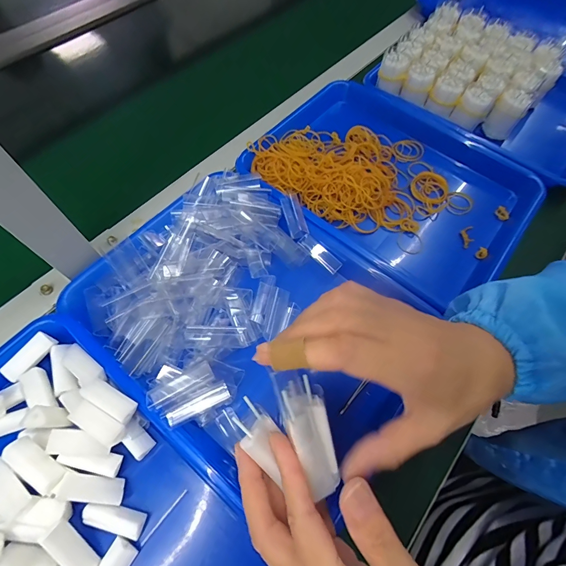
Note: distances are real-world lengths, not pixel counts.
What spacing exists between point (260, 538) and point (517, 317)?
0.212 meters

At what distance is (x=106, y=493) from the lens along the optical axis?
0.259 meters

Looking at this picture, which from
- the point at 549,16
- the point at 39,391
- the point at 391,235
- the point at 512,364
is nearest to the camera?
the point at 512,364

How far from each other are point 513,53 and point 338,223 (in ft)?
1.205

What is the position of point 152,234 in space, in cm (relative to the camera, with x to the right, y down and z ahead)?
(-14.4, -5.3, 36.1)

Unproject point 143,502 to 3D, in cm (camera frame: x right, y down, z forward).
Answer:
(-11.9, 18.8, 27.8)

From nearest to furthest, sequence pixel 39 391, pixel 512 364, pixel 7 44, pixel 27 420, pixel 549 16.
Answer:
pixel 512 364
pixel 27 420
pixel 39 391
pixel 549 16
pixel 7 44

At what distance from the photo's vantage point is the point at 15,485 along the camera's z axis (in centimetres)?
24.8

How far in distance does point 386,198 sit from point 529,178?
0.184m

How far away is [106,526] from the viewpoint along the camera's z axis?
0.256 meters

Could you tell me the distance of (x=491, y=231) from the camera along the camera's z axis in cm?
40.0

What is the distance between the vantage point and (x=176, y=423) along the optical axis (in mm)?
272

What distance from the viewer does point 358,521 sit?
17.3 cm

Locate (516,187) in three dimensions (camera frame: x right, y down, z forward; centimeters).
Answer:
(30.5, -12.5, 42.5)

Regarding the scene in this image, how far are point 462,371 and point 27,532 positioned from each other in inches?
13.18

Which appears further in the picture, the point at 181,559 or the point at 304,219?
the point at 304,219

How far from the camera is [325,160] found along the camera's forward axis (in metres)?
0.419

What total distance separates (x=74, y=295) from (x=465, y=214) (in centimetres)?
46.0

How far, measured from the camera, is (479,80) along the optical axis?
43.5 centimetres

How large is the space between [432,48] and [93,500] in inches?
25.40

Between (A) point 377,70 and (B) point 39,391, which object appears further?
(A) point 377,70

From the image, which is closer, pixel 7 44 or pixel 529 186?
pixel 529 186

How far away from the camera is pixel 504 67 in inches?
17.61
